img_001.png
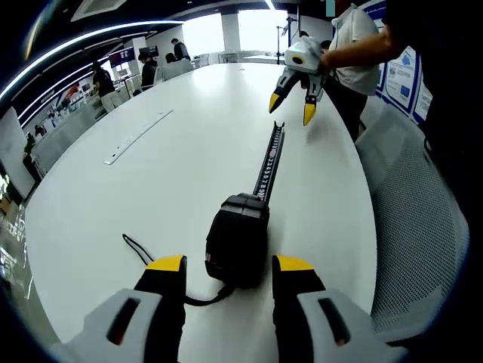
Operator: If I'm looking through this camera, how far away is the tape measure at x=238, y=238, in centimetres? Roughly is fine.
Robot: Approx. 11 cm
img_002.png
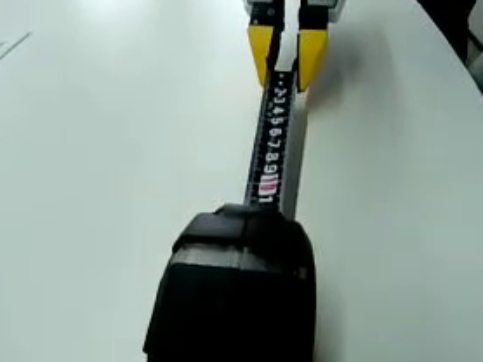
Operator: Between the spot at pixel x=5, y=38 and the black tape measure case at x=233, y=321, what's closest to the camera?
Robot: The black tape measure case at x=233, y=321
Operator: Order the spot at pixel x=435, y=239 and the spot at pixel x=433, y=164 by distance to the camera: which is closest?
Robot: The spot at pixel x=435, y=239
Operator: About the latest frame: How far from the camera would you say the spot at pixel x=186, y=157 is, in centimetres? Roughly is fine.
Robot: Approx. 24 cm
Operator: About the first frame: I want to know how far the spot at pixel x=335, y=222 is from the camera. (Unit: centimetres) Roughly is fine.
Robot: Approx. 19 cm
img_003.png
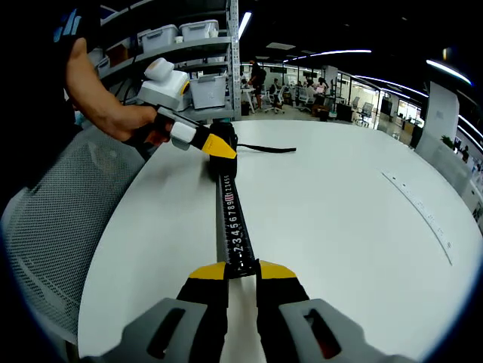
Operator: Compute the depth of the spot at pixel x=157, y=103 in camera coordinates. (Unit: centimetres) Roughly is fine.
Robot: Approx. 19 cm
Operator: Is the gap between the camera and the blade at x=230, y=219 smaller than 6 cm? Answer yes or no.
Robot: No
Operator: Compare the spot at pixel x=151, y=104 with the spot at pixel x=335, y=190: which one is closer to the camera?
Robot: The spot at pixel x=151, y=104
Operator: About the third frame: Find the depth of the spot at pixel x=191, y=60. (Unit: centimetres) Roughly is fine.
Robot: Approx. 111 cm
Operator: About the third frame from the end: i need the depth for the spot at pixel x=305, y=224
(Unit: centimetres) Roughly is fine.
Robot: Approx. 20 cm
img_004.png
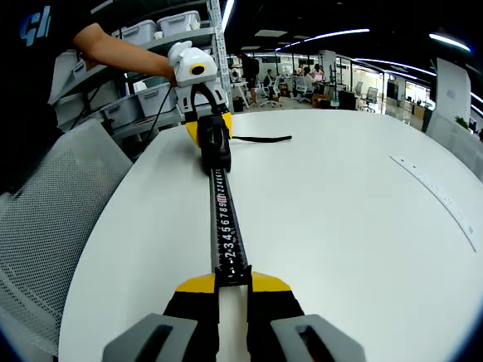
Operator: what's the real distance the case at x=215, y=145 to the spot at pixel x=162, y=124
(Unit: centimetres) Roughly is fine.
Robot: Approx. 95 cm
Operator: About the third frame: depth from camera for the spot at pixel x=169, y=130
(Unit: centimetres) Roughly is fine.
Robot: Approx. 20 cm
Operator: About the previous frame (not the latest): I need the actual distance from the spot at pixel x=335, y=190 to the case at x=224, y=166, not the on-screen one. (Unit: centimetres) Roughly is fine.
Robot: Approx. 19 cm
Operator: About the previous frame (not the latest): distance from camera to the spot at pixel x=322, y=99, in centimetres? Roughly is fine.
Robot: Approx. 391 cm
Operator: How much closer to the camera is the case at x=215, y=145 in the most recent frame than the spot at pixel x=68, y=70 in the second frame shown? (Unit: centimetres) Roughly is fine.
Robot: 9 cm
